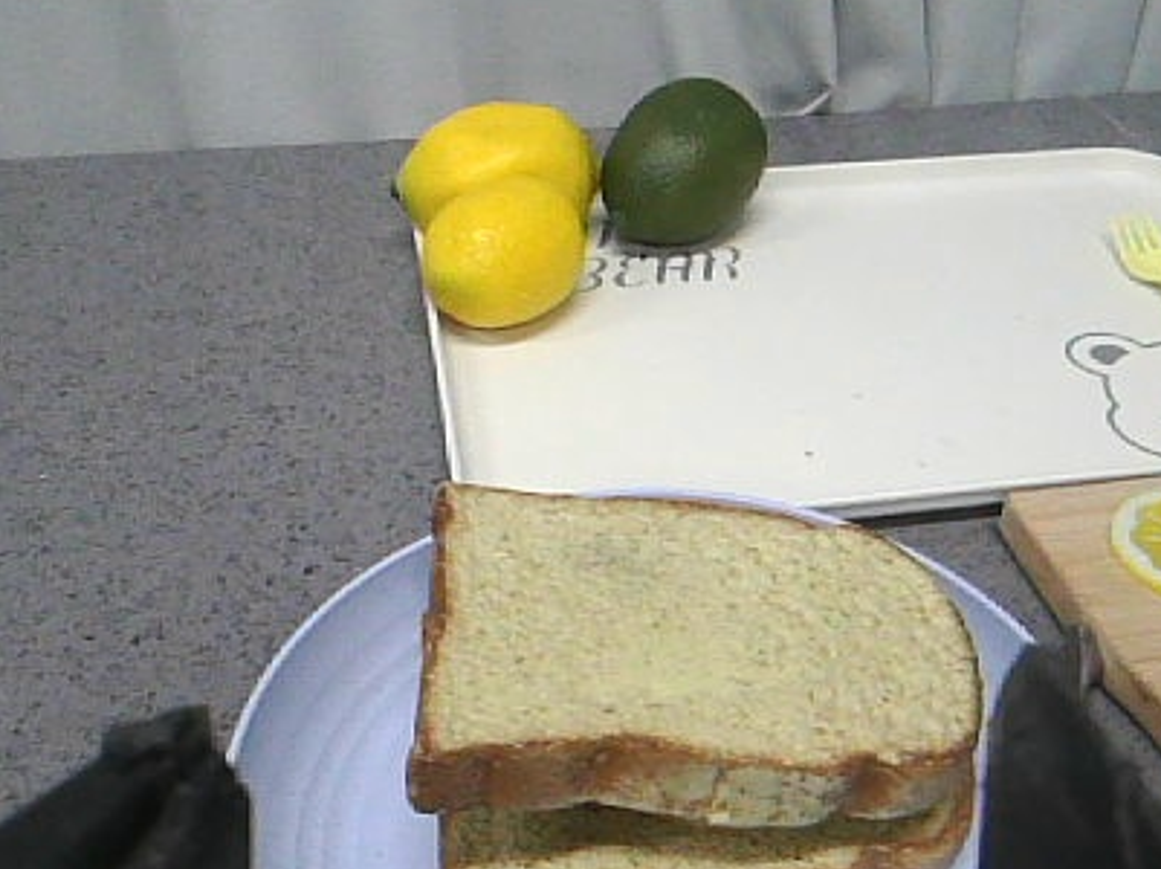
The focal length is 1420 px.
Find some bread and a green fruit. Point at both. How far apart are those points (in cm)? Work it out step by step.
Bread: at (704, 661), depth ≈ 34.7 cm
Green fruit: at (684, 160), depth ≈ 60.6 cm
Gap in the image plane ≈ 18.5 cm
Depth gap = 60.6 - 34.7 = 25.9 cm
Total distance = √(gap in the image plane² + depth gap²) = √(18.5² + 25.9²) = 31.8 cm
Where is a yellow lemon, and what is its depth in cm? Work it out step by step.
Location: (505, 250)
Edge pixels: (423, 275), (582, 230)
Span in the image = √((582 - 423)² + (275 - 230)²) = 165 px
Physical span ≈ 6.7 cm
Depth = focal length × physical span / span in the image = 1420 × 6.7 / 165 = 57.7 cm
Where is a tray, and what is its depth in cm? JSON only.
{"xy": [916, 334], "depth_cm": 58.7}
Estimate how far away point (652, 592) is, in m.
0.367
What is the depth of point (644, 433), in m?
0.526
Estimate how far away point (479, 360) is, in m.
0.563
